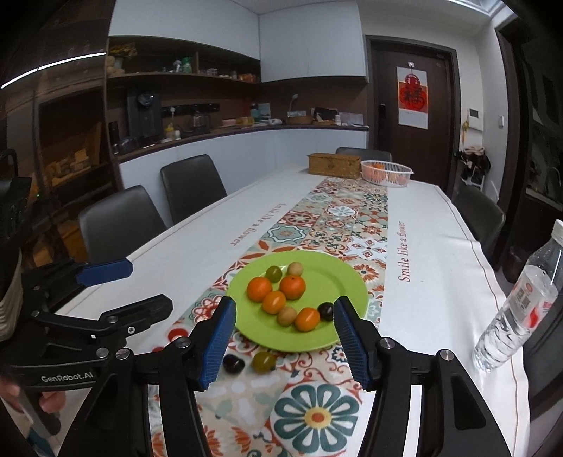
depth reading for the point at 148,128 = 110.2 centimeters
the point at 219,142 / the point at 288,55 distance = 117.8 centimeters
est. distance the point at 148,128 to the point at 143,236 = 86.5 centimeters
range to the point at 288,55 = 147.3 centimeters
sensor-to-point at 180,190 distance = 103.1 centimeters
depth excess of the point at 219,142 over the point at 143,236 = 53.0 centimeters
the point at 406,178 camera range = 84.4 centimeters
